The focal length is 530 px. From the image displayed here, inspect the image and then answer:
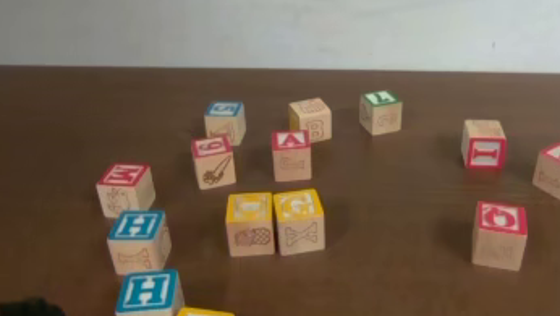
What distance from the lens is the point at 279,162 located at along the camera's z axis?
1.425ft

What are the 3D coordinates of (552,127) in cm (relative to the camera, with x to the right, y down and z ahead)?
(26.3, -3.0, 48.6)

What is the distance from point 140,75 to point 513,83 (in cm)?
44.5

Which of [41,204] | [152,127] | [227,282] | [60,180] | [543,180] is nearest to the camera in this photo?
[227,282]

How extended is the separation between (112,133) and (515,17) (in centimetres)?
45.5

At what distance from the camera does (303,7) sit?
60.9 centimetres

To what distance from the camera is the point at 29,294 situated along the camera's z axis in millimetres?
353

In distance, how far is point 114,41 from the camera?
26.59 inches

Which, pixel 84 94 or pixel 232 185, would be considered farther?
pixel 84 94

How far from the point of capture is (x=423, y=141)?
47.8 centimetres

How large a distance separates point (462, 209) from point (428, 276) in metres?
0.08

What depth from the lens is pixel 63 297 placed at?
0.35m

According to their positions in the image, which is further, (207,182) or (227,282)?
(207,182)

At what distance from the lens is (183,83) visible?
0.63 m

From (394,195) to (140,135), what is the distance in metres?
0.26

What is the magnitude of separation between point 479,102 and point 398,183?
0.587 ft

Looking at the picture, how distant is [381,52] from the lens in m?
0.62

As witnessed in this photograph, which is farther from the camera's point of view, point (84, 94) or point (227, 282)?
point (84, 94)

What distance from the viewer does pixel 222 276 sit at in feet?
1.15

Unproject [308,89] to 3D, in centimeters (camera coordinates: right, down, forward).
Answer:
(3.3, -7.7, 59.0)

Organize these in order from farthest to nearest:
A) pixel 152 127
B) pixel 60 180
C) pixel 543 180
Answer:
pixel 152 127 > pixel 60 180 > pixel 543 180

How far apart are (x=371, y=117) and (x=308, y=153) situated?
0.09 meters

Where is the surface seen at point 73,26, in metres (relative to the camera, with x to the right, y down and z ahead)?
(-0.259, -0.166, 0.676)
